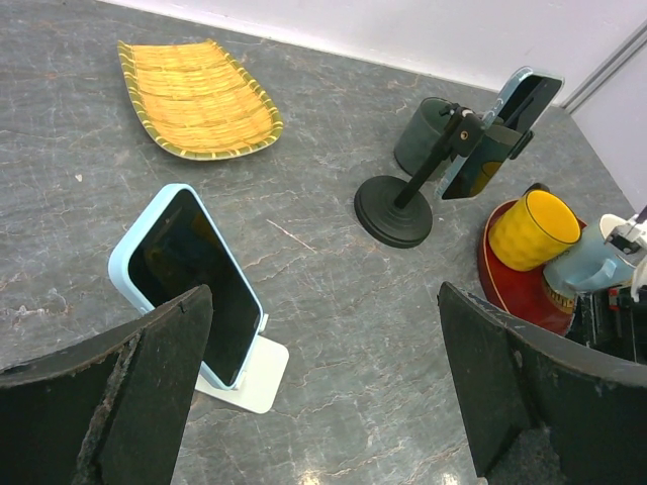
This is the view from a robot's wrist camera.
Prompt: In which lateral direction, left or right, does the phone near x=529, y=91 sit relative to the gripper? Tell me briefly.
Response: Pretty sure it's right.

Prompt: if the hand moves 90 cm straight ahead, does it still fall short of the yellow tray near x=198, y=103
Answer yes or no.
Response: No

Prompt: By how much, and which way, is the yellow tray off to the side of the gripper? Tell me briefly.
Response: Around 16.7 cm left.

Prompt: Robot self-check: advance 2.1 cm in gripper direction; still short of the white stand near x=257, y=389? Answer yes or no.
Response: Yes

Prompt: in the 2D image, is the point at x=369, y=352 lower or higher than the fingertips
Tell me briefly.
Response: The point at x=369, y=352 is lower in the 2D image.

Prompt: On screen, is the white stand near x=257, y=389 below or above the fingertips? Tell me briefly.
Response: In the image, the white stand near x=257, y=389 is below the fingertips.

